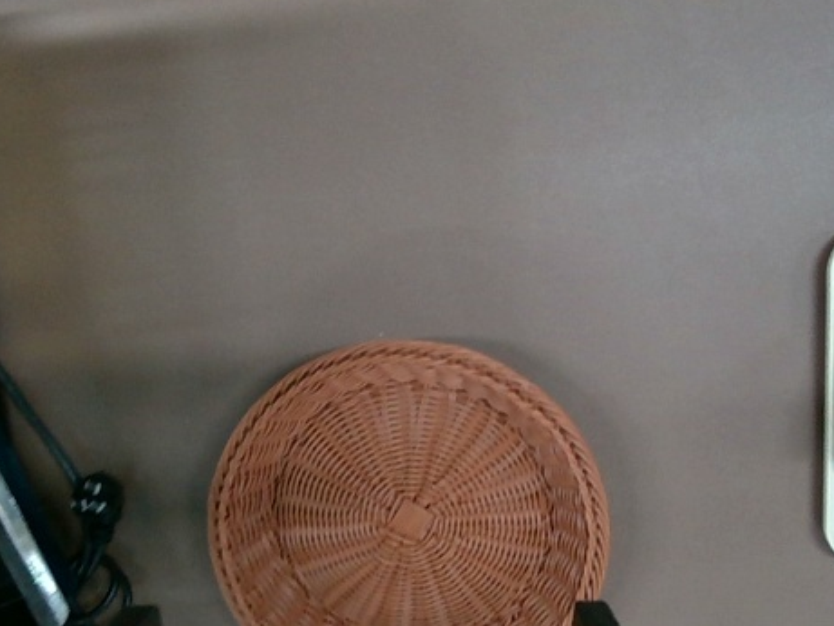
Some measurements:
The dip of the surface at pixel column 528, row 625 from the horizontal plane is 56 degrees.
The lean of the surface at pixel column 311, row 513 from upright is 89 degrees.
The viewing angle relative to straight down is 8 degrees.
